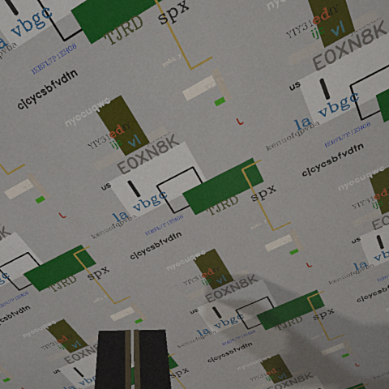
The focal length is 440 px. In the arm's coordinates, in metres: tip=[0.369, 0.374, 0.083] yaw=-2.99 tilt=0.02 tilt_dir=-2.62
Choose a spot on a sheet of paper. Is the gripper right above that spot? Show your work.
Sheet of paper: at (135, 189)
Where the gripper would land: (128, 240)
Error right in the picture ≈ 0.002 m
Error up in the picture ≈ 0.020 m
Picture right, in the arm's axes = (cos(yaw), sin(yaw)) = (cos(-2.99), sin(-2.99)) = (-0.989, -0.151)
Picture up, in the arm's axes = (-sin(yaw), cos(yaw)) = (0.151, -0.989)
Move = error right * picture right + error up * picture up = 0.002 * (-0.989, -0.151) + 0.020 * (0.151, -0.989) = (0.001, -0.020) m
Goal = tip + move = (0.369, 0.374) + (0.001, -0.020) = (0.370, 0.354) m
Distance to move = sqrt(0.001^2 + (-0.020)^2) = 0.02002 m
Lined up (within 0.02 m)? 0.02002 >= 0.02, so no
